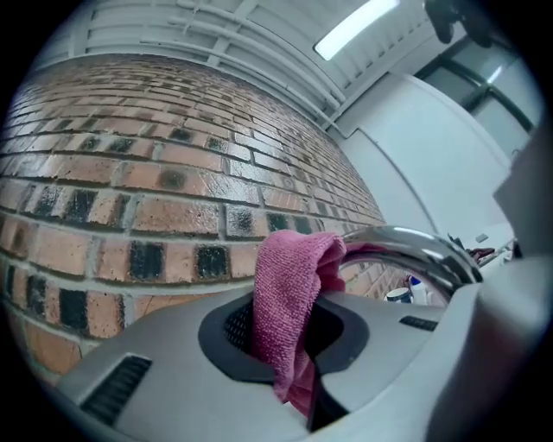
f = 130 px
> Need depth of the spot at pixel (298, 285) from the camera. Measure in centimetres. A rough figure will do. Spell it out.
Seven centimetres
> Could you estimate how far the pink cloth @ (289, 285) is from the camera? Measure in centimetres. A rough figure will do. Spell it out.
Seven centimetres
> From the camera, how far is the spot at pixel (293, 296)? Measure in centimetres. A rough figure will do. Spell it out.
Six centimetres
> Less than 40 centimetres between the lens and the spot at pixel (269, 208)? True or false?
True
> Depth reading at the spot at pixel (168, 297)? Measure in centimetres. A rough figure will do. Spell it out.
Ten centimetres
